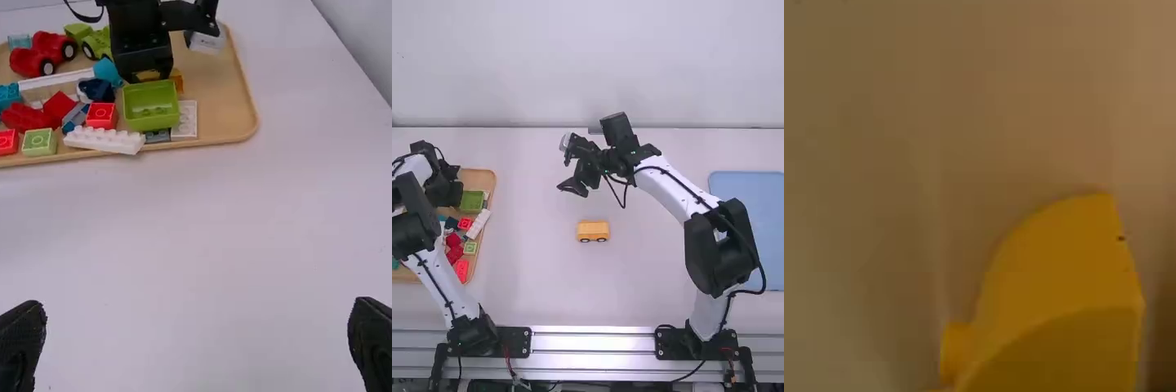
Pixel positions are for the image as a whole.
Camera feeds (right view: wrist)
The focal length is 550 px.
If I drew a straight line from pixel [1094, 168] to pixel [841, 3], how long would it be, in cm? My estimate is 4.2 cm.
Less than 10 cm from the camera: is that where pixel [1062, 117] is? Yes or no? yes
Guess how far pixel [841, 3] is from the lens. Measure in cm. It's 7.9 cm away.
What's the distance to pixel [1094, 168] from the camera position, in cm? Somewhere near 8.0 cm.
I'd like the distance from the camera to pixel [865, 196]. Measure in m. Depth: 0.087 m.
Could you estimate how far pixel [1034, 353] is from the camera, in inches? Depth: 2.3 in.
